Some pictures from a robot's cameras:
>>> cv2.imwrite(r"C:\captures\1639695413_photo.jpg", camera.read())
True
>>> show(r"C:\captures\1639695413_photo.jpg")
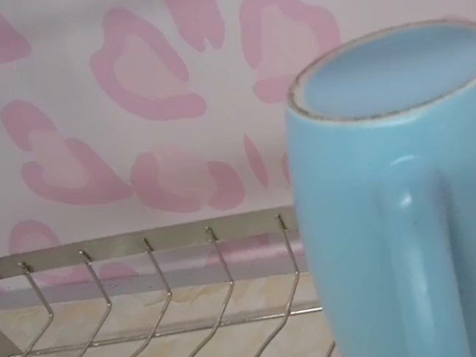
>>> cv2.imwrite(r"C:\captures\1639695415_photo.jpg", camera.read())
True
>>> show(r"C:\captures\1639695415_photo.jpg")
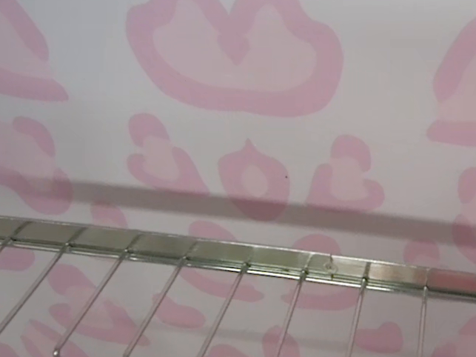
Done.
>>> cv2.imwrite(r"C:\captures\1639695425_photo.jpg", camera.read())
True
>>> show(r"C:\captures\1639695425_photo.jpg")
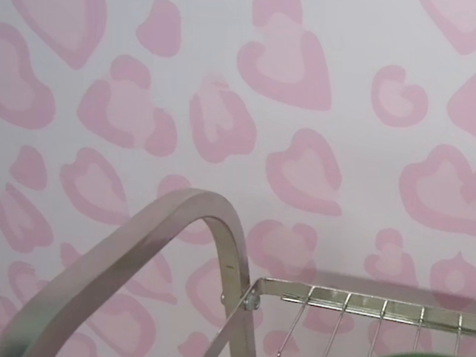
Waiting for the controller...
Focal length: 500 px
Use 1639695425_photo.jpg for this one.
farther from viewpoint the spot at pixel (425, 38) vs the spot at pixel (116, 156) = The spot at pixel (116, 156)
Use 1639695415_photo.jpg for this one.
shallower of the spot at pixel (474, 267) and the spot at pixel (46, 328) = The spot at pixel (474, 267)
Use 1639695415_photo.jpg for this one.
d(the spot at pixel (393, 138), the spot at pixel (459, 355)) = 6.4 inches
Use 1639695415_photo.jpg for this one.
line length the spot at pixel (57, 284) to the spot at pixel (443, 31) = 12.4 inches
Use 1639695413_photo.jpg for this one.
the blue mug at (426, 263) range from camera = 3.9 inches
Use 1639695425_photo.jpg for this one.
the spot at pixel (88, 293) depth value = 7.6 inches
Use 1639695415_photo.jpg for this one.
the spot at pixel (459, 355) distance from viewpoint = 12.1 inches
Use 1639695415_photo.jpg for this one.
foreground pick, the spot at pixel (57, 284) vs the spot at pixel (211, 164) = The spot at pixel (211, 164)
